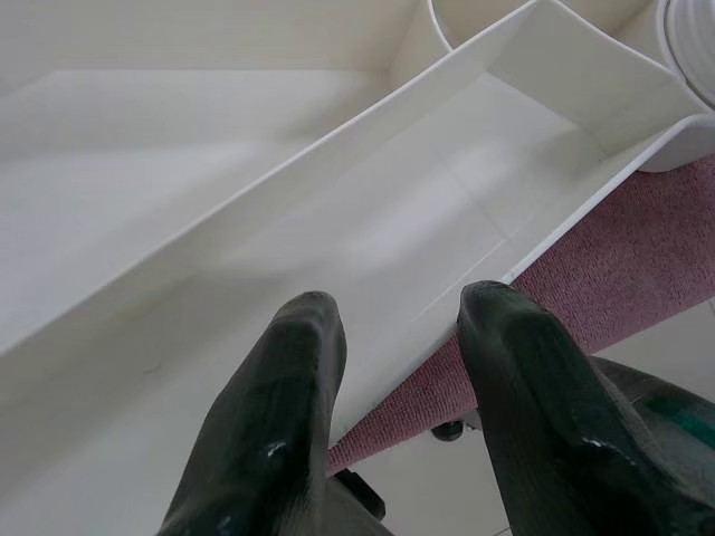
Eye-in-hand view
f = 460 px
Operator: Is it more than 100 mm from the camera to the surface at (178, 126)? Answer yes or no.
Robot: Yes.
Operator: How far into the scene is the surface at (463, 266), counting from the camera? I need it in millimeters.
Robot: The surface at (463, 266) sits about 186 mm away.
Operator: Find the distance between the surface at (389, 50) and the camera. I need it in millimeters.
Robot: 201 mm, roughly.
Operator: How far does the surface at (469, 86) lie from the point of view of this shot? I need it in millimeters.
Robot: I'd estimate 212 mm.
